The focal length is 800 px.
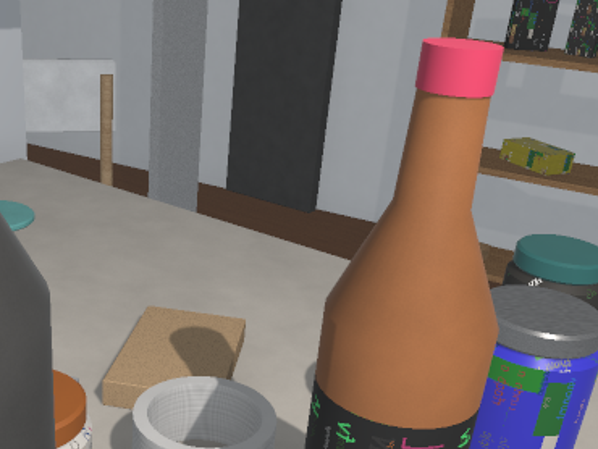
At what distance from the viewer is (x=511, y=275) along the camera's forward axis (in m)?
0.59

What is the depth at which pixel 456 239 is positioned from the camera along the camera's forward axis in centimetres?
33.5

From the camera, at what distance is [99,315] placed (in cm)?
72.9

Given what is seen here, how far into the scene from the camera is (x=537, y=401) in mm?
462

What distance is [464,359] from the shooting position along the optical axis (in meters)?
0.34

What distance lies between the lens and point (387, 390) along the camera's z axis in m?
0.34
